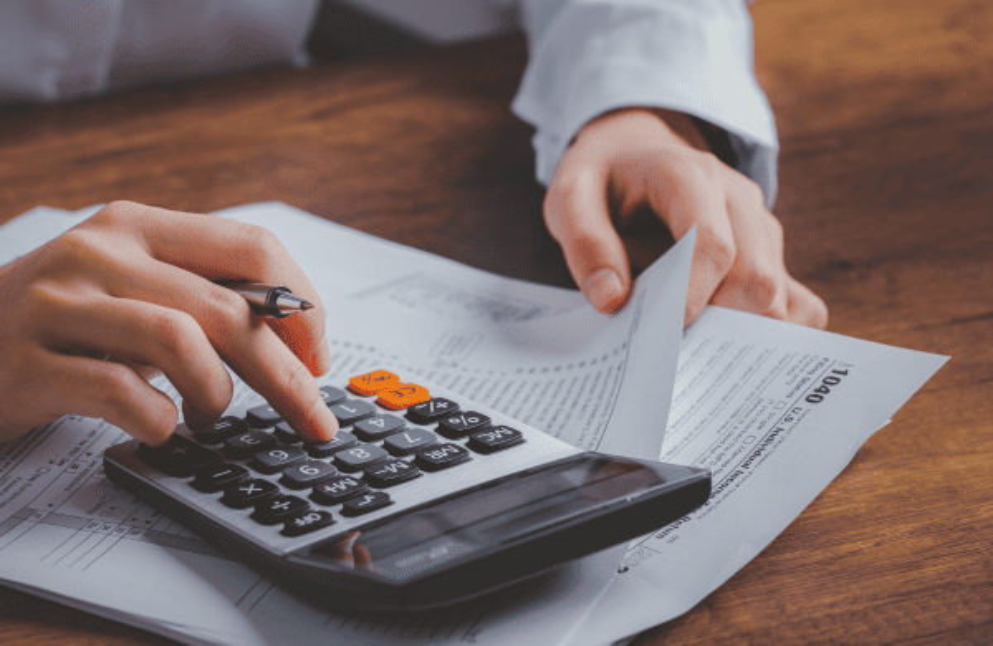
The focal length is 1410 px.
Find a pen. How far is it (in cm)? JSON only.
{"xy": [268, 298], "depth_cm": 55.0}
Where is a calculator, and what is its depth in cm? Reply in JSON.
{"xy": [402, 494], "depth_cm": 51.7}
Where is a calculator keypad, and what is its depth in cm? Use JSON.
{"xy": [335, 464], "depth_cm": 54.2}
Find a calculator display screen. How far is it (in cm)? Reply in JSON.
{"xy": [500, 512], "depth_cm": 49.1}
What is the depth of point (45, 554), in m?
0.512
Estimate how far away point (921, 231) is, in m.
0.810
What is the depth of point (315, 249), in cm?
79.8
